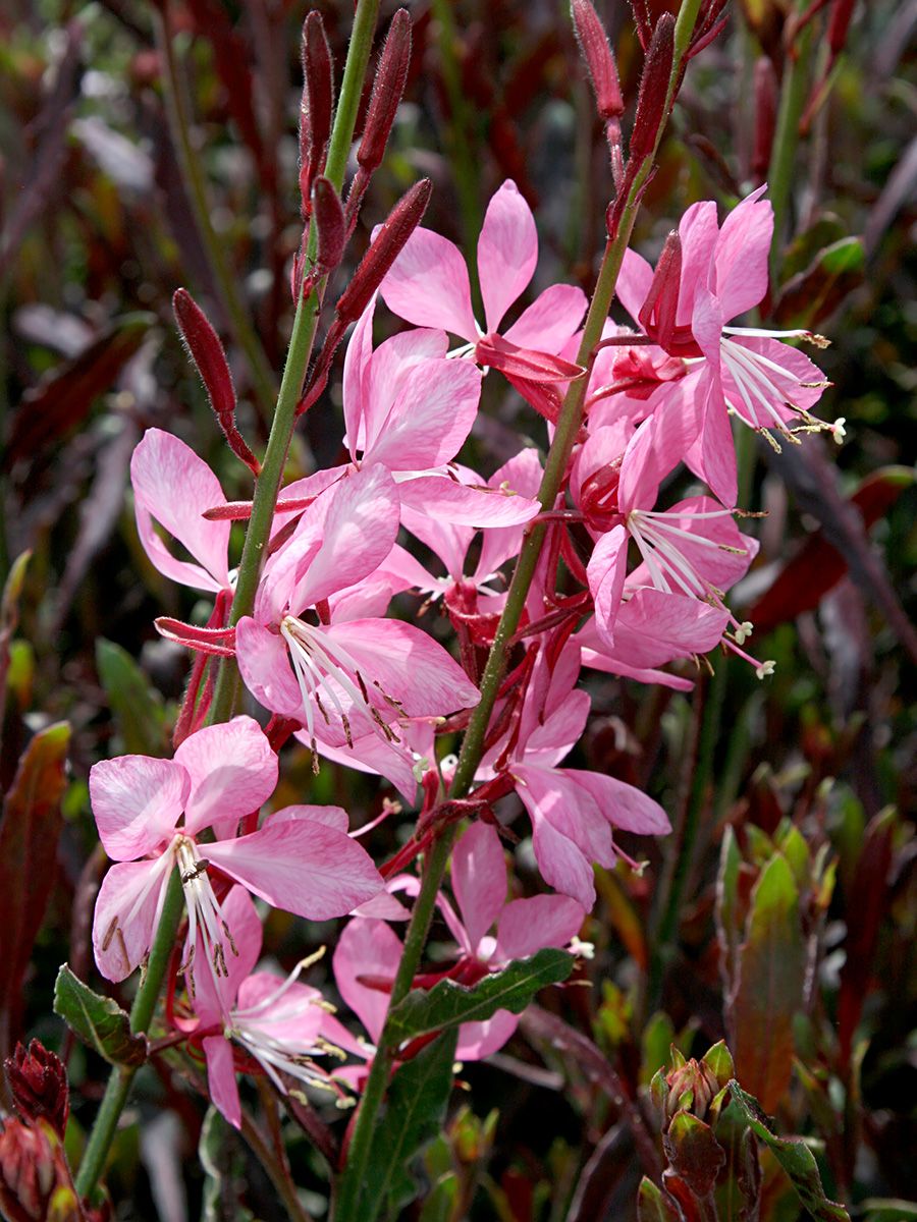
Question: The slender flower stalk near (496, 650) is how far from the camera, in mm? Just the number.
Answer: 196

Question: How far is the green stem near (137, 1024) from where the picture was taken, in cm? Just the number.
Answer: 20.0

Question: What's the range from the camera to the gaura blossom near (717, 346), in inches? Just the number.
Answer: 7.4

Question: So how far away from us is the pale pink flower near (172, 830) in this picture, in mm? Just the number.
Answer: 191

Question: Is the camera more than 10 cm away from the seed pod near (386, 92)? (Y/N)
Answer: Y

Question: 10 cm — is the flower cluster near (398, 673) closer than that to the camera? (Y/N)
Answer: N

